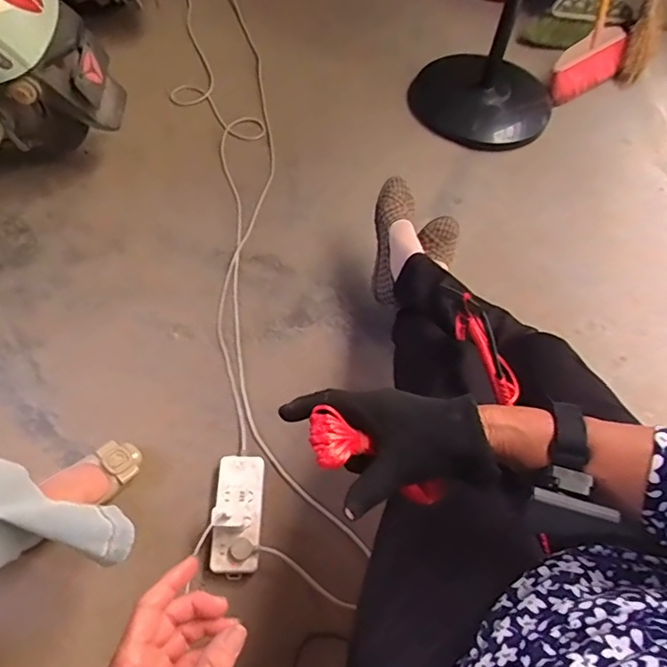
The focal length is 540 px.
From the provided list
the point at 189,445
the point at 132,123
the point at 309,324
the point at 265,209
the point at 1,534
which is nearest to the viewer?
the point at 1,534

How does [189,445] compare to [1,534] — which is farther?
[189,445]

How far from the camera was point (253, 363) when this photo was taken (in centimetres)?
103.3

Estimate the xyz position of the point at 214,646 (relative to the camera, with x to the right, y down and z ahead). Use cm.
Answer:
(-7.9, 20.9, 35.8)

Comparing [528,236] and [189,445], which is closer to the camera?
[189,445]

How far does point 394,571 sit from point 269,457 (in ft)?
1.574

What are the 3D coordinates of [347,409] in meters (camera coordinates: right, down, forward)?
(0.011, 0.060, 0.426)

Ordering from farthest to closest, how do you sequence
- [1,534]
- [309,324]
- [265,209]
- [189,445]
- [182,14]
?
[182,14] → [265,209] → [309,324] → [189,445] → [1,534]

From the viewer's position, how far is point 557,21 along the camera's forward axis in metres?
1.402

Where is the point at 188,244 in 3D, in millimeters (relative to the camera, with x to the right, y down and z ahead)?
(-319, -197, 1186)

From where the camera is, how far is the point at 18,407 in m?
0.978

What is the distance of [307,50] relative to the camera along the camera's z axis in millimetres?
1418

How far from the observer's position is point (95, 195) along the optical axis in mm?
1251

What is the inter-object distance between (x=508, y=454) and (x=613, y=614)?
117 millimetres

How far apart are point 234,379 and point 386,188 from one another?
17.88 inches

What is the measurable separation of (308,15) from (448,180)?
732mm

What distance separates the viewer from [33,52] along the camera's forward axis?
93.7 centimetres

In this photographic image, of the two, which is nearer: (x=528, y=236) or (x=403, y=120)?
(x=528, y=236)

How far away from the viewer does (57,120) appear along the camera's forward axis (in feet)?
3.773

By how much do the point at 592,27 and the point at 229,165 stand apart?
2.992 feet

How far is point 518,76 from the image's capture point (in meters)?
1.231

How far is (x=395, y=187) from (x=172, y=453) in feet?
2.048

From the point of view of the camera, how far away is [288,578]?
33.33 inches
